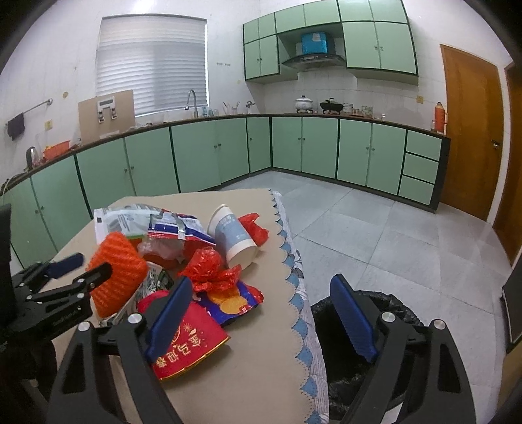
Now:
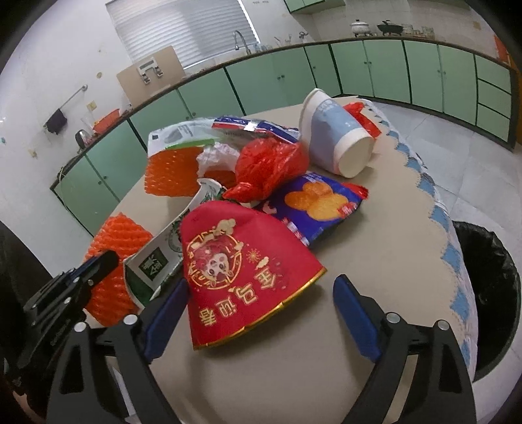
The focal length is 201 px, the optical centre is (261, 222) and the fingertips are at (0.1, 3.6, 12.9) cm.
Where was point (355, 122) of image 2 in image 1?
[244, 234]
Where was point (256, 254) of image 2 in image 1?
[189, 326]
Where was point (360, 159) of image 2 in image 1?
[246, 259]
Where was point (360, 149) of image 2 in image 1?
[246, 254]
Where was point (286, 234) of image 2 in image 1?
[206, 316]
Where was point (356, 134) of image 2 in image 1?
[242, 244]
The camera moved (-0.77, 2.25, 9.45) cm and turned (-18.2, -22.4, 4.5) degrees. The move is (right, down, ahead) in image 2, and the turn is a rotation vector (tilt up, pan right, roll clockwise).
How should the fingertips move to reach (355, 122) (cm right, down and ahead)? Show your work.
Match in image 1: (244, 234)
Lens distortion: too large to triangulate
Estimated depth ≈ 15.3 cm
Right of the camera ≈ 8.6 cm
Down from the camera ≈ -9.2 cm
Offset = (right, down, depth) - fingertips = (8.6, -9.2, 15.3) - (0.1, 3.6, 12.9) = (8.5, -12.8, 2.4) cm
Between the fingers? no
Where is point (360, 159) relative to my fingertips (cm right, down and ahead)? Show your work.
Match in image 1: (246, 259)
Lens distortion: too large to triangulate
Estimated depth ≈ 16.6 cm
Right of the camera ≈ 9.3 cm
Down from the camera ≈ -5.9 cm
Offset = (right, down, depth) - fingertips = (9.3, -5.9, 16.6) - (0.1, 3.6, 12.9) = (9.2, -9.5, 3.7) cm
Between the fingers? no
